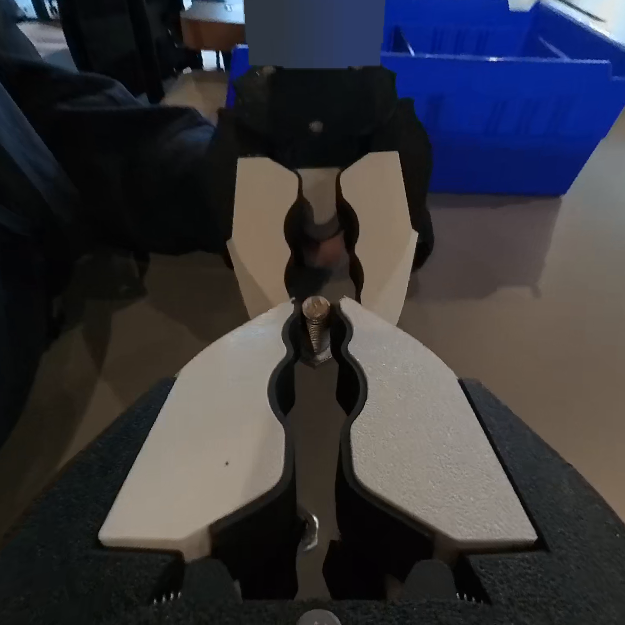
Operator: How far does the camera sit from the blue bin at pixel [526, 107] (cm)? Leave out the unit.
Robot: 30.8
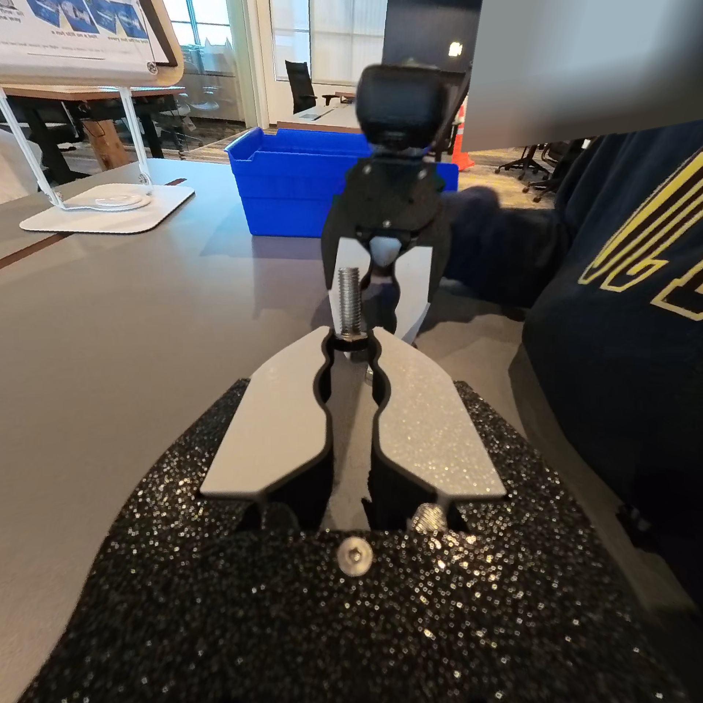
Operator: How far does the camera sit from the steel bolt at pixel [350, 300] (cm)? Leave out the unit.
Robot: 13.0
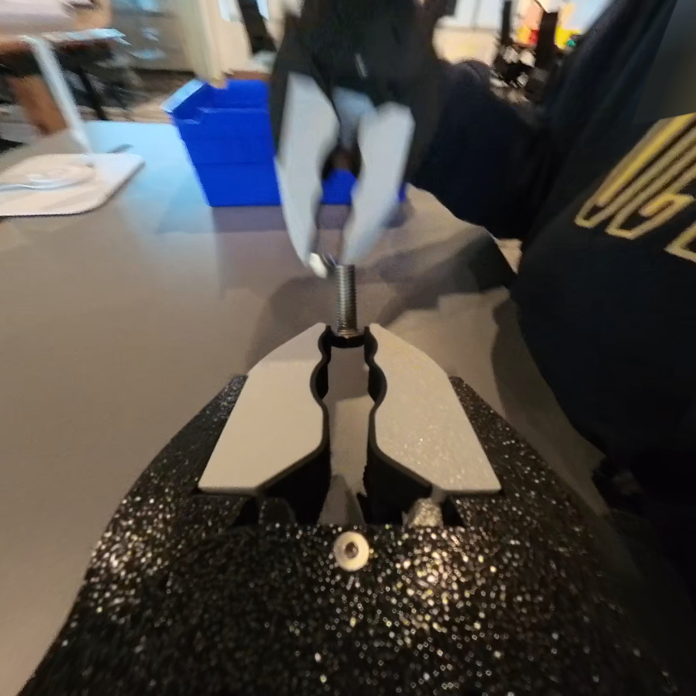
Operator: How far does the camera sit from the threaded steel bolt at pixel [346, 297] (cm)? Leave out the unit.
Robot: 13.0
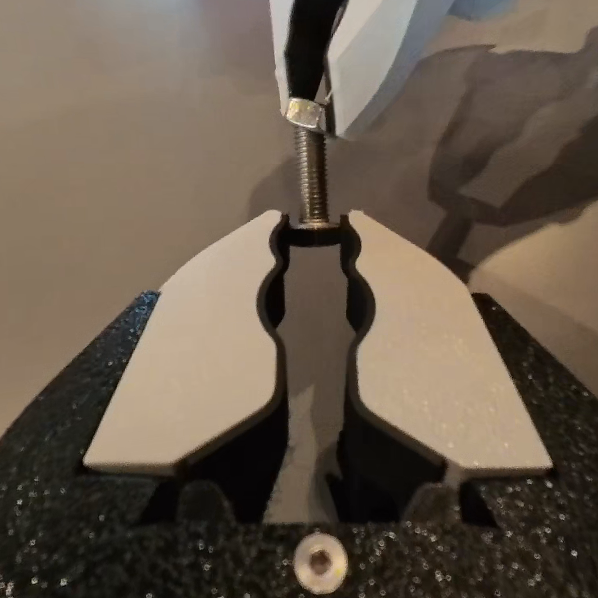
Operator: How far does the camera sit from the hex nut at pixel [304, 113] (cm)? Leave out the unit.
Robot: 12.2
